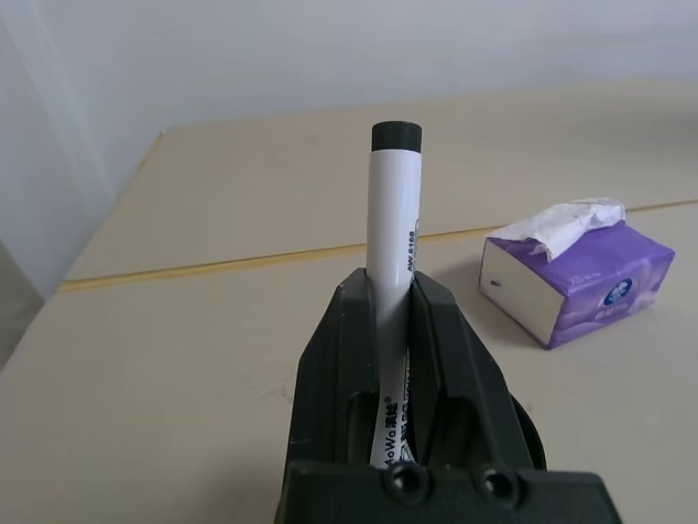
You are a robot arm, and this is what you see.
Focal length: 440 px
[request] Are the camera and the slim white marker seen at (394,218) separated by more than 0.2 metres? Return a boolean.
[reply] false
